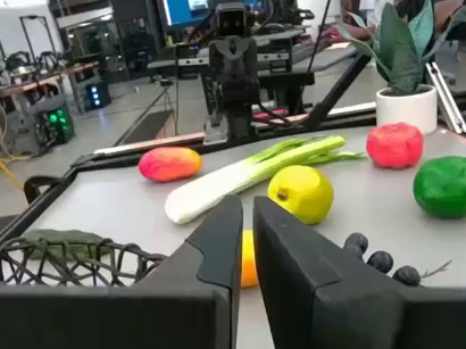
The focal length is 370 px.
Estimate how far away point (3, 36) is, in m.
5.23
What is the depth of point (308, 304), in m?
0.06
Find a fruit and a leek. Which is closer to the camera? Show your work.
Fruit: at (450, 182), depth ≈ 37.5 cm
Leek: at (192, 198), depth ≈ 50.0 cm
Comparison: 37.5 < 50.0
Closer: fruit
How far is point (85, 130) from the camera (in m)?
5.11
